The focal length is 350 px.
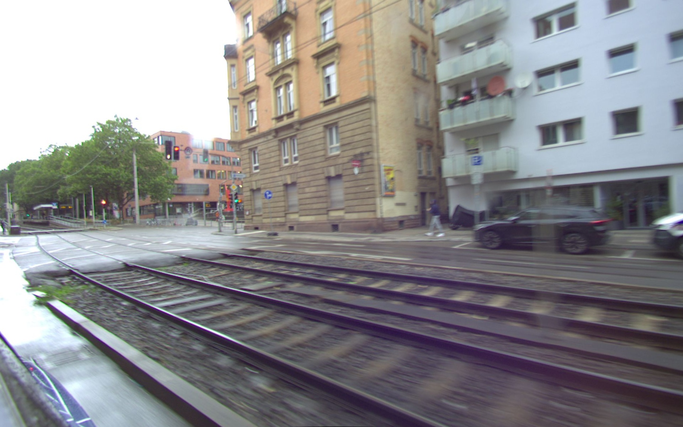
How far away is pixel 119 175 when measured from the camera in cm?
5623

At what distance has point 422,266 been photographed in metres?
8.90

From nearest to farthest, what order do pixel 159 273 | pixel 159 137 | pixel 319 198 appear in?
pixel 159 273
pixel 319 198
pixel 159 137

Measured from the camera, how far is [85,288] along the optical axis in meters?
8.51

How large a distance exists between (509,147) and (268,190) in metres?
17.2

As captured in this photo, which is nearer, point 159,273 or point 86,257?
point 159,273

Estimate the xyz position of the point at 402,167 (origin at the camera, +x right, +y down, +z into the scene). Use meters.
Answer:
(4.28, -2.86, 23.06)

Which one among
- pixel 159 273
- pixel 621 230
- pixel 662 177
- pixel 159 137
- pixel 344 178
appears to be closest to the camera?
pixel 159 273

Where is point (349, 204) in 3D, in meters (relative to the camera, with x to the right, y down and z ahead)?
(0.80, -0.47, 22.17)

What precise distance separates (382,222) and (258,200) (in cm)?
1253

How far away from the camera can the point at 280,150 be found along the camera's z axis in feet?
88.4

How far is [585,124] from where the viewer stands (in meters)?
16.7

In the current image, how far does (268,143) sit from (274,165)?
6.20 ft

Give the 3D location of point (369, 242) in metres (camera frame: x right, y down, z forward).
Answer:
(1.70, 1.50, 18.15)

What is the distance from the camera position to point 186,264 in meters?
11.4

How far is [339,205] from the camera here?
76.1 ft

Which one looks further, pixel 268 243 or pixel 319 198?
pixel 319 198

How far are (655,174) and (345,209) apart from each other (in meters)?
15.2

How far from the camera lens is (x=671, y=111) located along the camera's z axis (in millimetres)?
14736

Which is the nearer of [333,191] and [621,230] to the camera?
[621,230]

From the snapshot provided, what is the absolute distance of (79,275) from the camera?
9.90 meters

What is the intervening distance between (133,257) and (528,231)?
47.5 feet

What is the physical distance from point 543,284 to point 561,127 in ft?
46.2
